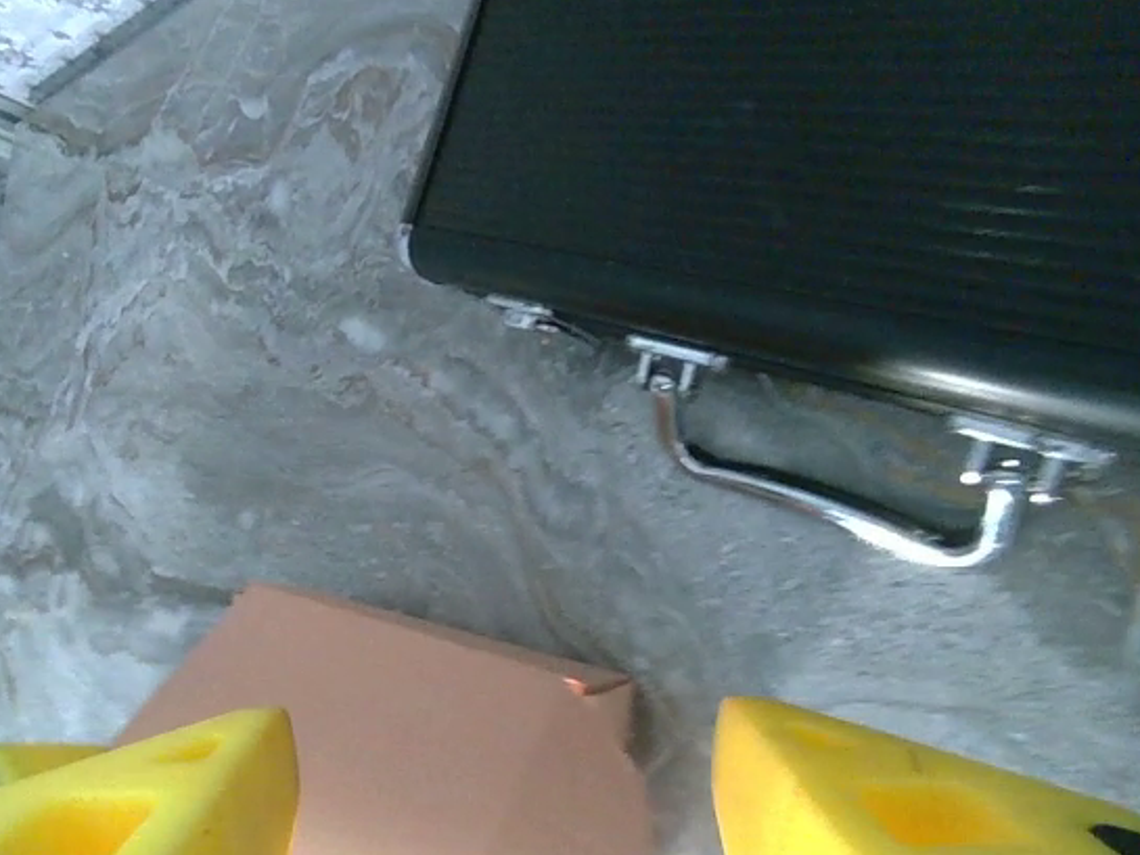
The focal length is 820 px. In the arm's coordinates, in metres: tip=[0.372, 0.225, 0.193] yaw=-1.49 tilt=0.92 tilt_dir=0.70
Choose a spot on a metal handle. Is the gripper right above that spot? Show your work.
Metal handle: pixel (908, 542)
Where the gripper would land: (887, 681)
Error right in the picture ≈ 0.013 m
Error up in the picture ≈ 0.036 m
Picture right, in the arm's axes = (cos(yaw), sin(yaw)) = (cos(-1.49), sin(-1.49)) = (0.081, -0.997)
Picture up, in the arm's axes = (-sin(yaw), cos(yaw)) = (0.997, 0.081)
Move = error right · picture right + error up · picture up = 0.013 · (0.081, -0.997) + 0.036 · (0.997, 0.081) = (0.037, -0.010) m
Goal = tip + move = (0.372, 0.225) + (0.037, -0.010) = (0.409, 0.215) m
Distance to move = √(0.037² + (-0.010)²) = 0.038 m
Lined up (within 0.02 m)? 0.038 ≥ 0.02, so no
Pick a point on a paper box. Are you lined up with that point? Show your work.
Paper box: pixel (473, 803)
Where the gripper would land: (887, 681)
Error right in the picture ≈ -0.089 m
Error up in the picture ≈ -0.029 m
Picture right, in the arm's axes = (cos(yaw), sin(yaw)) = (cos(-1.49), sin(-1.49)) = (0.081, -0.997)
Picture up, in the arm's axes = (-sin(yaw), cos(yaw)) = (0.997, 0.081)
Move = error right · picture right + error up · picture up = -0.089 · (0.081, -0.997) + (-0.029) · (0.997, 0.081) = (-0.036, 0.086) m
Goal = tip + move = (0.372, 0.225) + (-0.036, 0.086) = (0.336, 0.311) m
Distance to move = √((-0.036)² + 0.086²) = 0.093 m
Lined up (within 0.02 m)? 0.093 ≥ 0.02, so no
